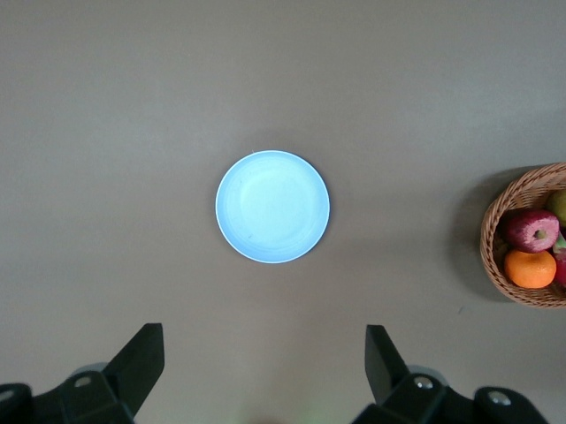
Point to the blue plate. -> [272, 206]
